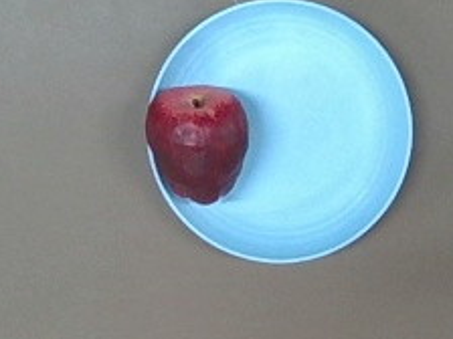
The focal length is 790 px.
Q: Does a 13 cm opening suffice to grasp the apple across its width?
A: Yes.
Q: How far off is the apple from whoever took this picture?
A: Approx. 54.8 cm.
